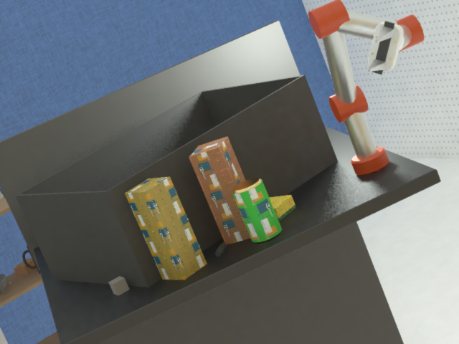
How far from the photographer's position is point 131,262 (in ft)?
7.524

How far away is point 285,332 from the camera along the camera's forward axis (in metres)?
3.158

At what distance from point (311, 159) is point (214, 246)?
1.164 ft

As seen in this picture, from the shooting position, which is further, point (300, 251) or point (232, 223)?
point (300, 251)

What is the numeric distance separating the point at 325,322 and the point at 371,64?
1.245 m

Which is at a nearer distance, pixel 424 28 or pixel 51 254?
pixel 51 254

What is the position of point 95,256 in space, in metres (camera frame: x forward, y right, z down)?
(2.400, -0.290, 0.182)

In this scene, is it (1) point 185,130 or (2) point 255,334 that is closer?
(1) point 185,130

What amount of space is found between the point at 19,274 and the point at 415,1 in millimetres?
2207

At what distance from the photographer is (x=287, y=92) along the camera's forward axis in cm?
253.8

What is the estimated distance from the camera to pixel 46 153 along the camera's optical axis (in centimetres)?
291.7

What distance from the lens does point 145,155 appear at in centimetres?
276.5

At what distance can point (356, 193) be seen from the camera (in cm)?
233.6

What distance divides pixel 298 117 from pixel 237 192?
37.9cm

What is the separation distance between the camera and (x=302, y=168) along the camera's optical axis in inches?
100.62

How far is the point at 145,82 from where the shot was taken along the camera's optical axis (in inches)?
116.04

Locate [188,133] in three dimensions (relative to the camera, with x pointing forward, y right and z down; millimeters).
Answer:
(2848, -104, -98)
